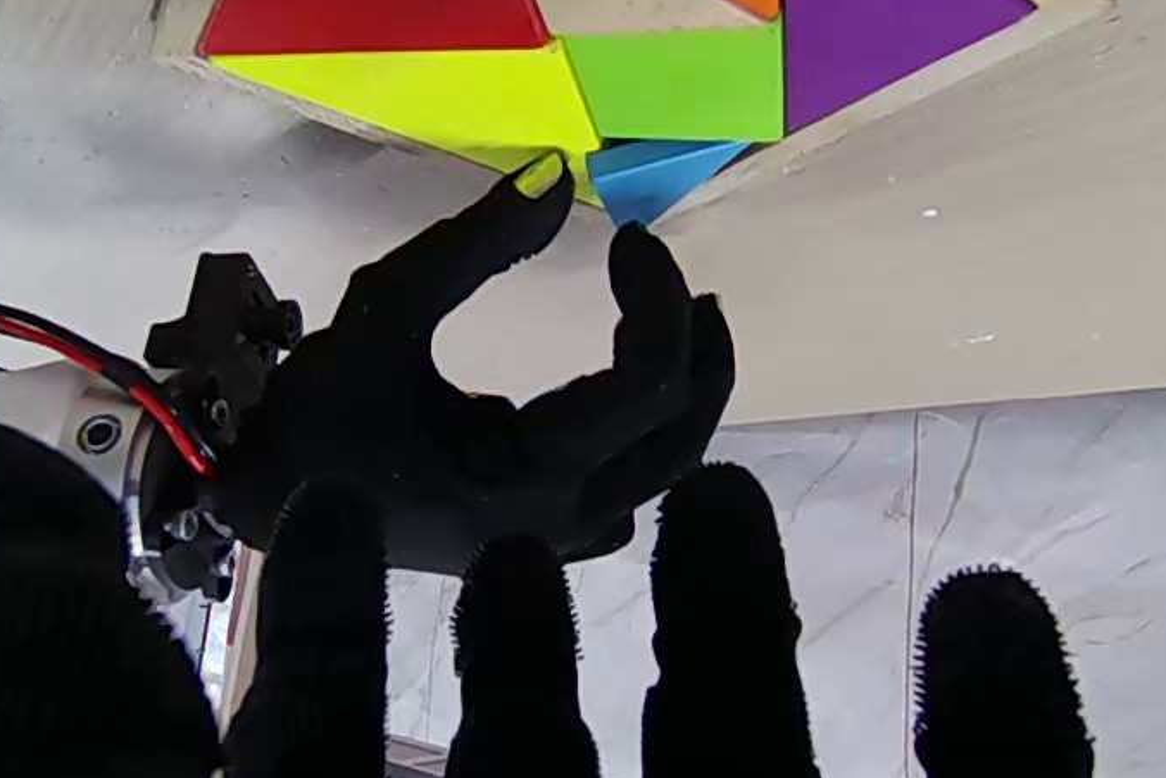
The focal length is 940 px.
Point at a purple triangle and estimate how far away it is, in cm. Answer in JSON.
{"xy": [890, 0], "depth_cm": 19.0}
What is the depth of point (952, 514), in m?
0.565
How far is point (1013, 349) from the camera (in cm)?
41.3
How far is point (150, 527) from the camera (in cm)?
26.7
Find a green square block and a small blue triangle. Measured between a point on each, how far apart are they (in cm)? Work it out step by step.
Green square block: pixel (675, 87), depth ≈ 22.8 cm
Small blue triangle: pixel (645, 173), depth ≈ 26.9 cm
Difference in the image plane ≈ 1.0 cm
Depth difference = 26.9 − 22.8 = 4.1 cm
Straight-line distance = √(difference in the image plane² + depth difference²) = √(1.0² + 4.1²) = 4.2 cm
